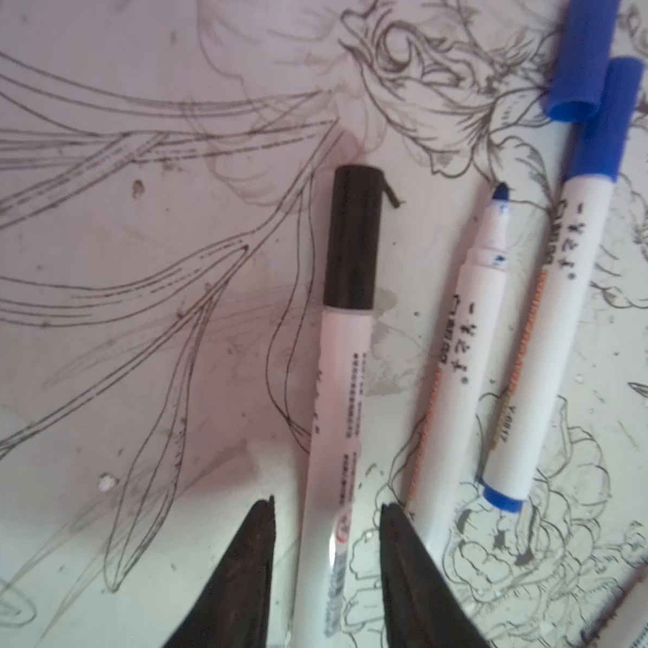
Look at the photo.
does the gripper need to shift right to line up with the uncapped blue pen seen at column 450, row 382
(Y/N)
Y

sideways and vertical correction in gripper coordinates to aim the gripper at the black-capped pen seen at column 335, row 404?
The gripper should go 0.3 centimetres right and 2.3 centimetres up.

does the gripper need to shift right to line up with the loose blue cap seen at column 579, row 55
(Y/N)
Y

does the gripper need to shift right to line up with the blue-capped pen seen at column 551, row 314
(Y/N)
Y

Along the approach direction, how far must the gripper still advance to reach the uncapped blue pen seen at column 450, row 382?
2.7 centimetres from the fingertips.

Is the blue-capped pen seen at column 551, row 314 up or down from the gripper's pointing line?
In gripper coordinates, the vertical direction toward the blue-capped pen seen at column 551, row 314 is up.

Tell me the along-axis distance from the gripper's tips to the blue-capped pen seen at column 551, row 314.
4.1 centimetres.

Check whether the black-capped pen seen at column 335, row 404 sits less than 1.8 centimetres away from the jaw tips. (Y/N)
N

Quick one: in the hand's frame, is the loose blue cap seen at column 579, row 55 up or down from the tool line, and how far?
The up/down offset of the loose blue cap seen at column 579, row 55 from the tool axis, in the end effector's frame, is 10.4 centimetres up.

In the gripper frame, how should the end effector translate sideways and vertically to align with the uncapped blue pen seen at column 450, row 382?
It's 3.8 centimetres right and 2.2 centimetres up.

